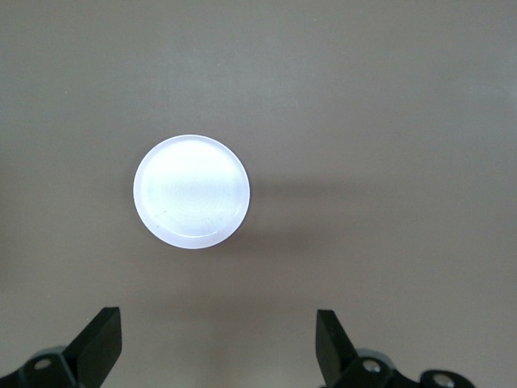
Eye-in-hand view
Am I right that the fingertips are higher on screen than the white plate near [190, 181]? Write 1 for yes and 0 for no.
0
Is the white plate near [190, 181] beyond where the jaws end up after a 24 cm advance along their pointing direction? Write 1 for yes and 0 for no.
1
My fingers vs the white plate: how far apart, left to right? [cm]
left 7.0
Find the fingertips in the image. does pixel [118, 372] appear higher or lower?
lower
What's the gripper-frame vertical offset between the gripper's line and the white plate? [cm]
up 4.0
